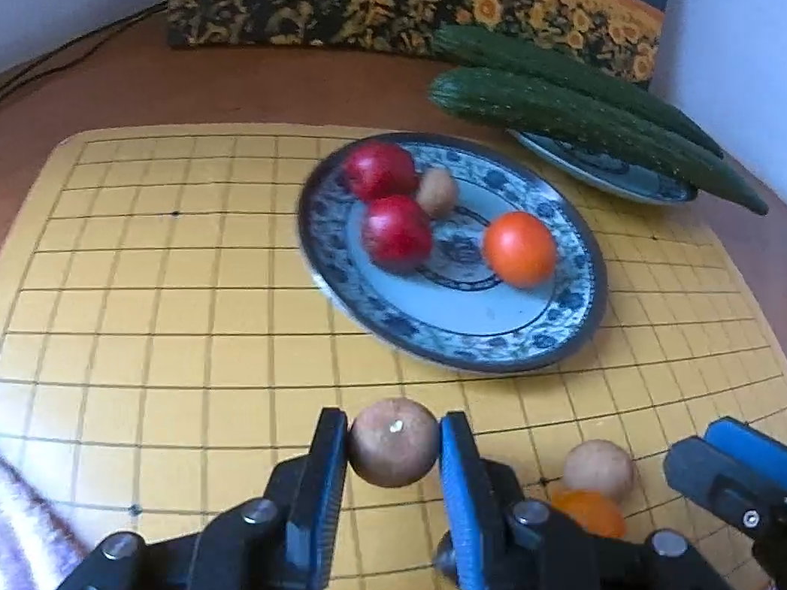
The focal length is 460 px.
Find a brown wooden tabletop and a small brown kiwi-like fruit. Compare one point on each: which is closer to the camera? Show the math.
Brown wooden tabletop: pixel (122, 86), depth ≈ 26.9 cm
Small brown kiwi-like fruit: pixel (436, 191), depth ≈ 20.6 cm
Compare the depths: 20.6 < 26.9
Closer: small brown kiwi-like fruit
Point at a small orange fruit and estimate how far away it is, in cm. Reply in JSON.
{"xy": [592, 514], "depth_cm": 12.1}
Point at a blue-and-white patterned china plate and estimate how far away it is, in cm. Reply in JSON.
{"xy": [581, 311], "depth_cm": 19.6}
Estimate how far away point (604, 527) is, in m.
0.118
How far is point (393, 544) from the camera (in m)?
0.133
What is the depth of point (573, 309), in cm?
19.8
